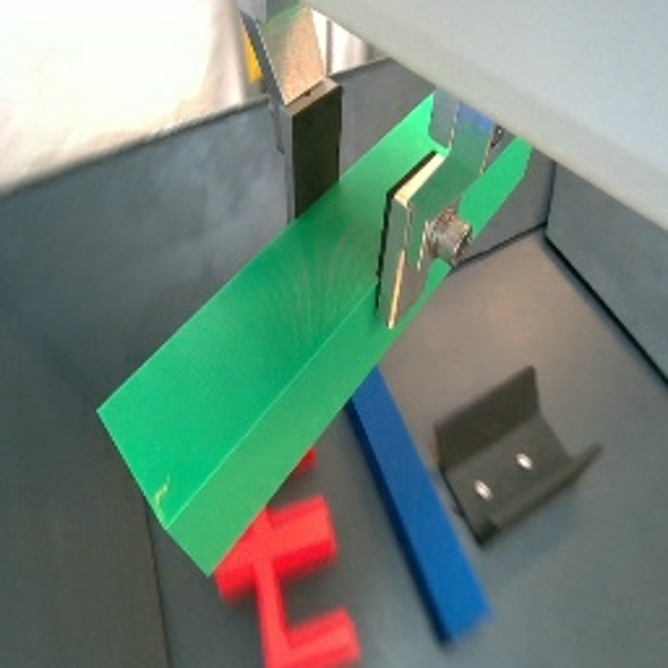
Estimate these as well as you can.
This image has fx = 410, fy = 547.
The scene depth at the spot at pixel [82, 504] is 346 millimetres.
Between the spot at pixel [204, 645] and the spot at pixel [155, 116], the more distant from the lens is the spot at pixel [155, 116].
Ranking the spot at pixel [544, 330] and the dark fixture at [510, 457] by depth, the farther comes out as the spot at pixel [544, 330].
